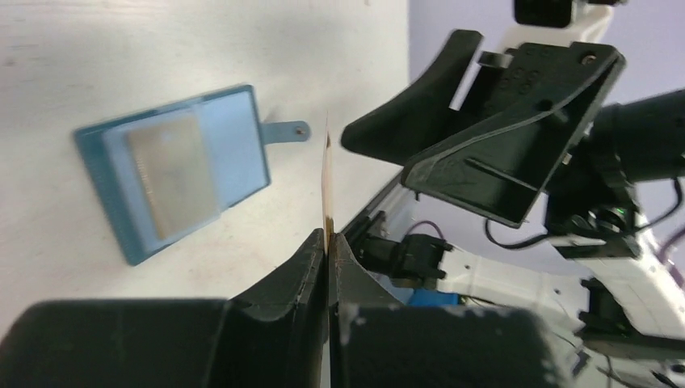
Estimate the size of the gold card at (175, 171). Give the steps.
Physical size ~ 8.7 cm
Edges: (160, 123), (193, 226)
Size in the image = sqrt((193 - 160)**2 + (226 - 123)**2) = 108 px
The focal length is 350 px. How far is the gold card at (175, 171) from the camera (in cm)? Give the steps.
Depth = focal length * physical size / size in the image = 350 * 8.7 / 108 = 28.2 cm
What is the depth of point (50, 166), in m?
0.206
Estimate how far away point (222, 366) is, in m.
0.036
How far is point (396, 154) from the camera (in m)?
0.229
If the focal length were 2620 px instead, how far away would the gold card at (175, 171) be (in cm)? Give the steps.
Depth = focal length * physical size / size in the image = 2620 * 8.7 / 108 = 211.1 cm
